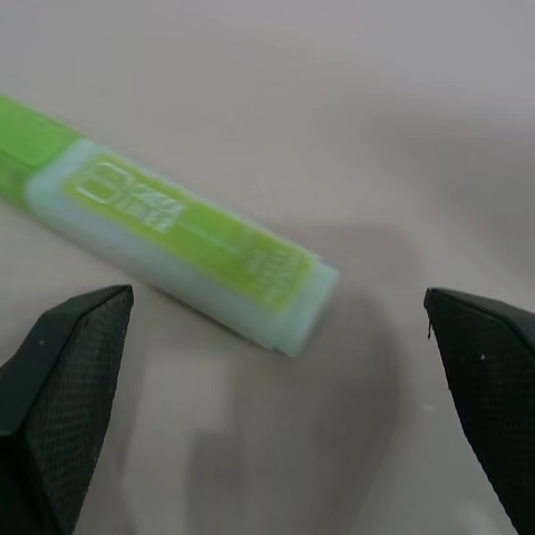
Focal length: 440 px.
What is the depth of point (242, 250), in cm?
10.4
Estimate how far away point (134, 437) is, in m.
0.09
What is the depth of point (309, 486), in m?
0.09
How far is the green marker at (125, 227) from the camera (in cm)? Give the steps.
Actual size ≈ 2.5 cm
Edges: (109, 258), (155, 172)
Size in the image = √((155 − 109)² + (258 − 172)²) = 98 px
Distance = focal length × actual size ÷ size in the image = 440 × 2.5 ÷ 98 = 11.2 cm
